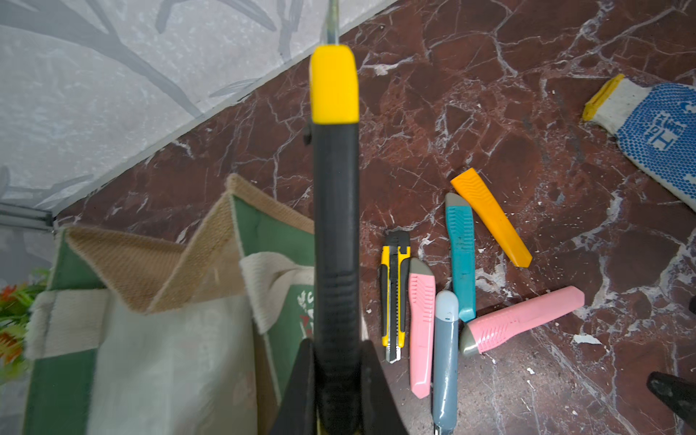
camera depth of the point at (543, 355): 29.5 cm
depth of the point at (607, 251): 30.5 cm
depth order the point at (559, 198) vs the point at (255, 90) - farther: the point at (255, 90)
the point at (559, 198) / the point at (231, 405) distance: 48.0 cm
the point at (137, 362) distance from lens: 19.6 cm
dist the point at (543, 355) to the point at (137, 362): 42.2 cm
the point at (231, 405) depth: 28.3 cm
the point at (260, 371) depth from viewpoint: 33.6 cm
